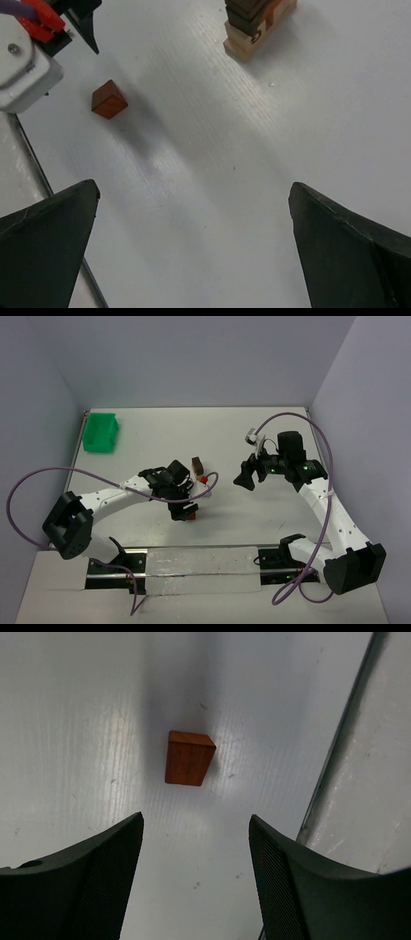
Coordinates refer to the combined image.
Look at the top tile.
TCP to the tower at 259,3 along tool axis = 20cm.
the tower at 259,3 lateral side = Right.
